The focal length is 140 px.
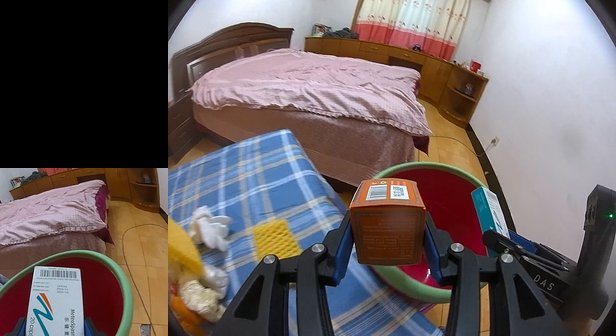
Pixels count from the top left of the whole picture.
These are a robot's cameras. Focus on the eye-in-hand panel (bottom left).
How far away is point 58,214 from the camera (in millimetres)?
710

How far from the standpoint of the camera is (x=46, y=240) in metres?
0.68

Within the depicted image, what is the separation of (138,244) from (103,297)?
1.18 meters

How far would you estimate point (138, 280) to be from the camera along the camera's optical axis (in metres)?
0.93

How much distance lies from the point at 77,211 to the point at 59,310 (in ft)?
2.06

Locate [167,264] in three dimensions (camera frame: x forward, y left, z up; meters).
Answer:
(1.030, -0.719, -0.053)

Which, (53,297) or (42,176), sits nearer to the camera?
(53,297)

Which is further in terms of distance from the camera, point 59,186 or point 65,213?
point 59,186

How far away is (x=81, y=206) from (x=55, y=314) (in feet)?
2.18

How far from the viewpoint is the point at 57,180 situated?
268.5 centimetres

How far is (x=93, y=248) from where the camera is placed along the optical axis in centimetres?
68.1

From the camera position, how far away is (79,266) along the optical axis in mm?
269

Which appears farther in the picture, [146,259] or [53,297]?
[146,259]

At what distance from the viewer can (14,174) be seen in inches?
117.87

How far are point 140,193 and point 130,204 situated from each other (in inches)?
13.33

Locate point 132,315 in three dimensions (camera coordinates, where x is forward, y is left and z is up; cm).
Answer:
(14.6, -6.2, -7.1)

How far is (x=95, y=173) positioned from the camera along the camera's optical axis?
2.48 metres
